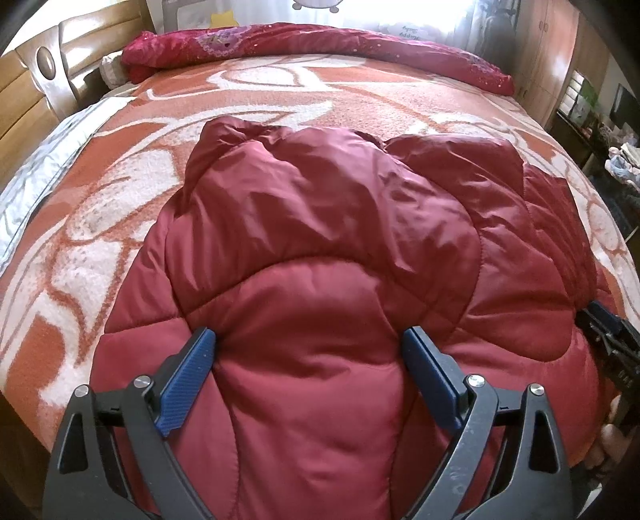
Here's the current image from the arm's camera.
estimated depth of the surface at column 163, row 93:
49 cm
distance camera to the surface at column 247, row 296:
10 cm
the surface at column 115, row 359 camera range:
8 cm
the surface at column 393, row 421 z distance from camera:
9 cm
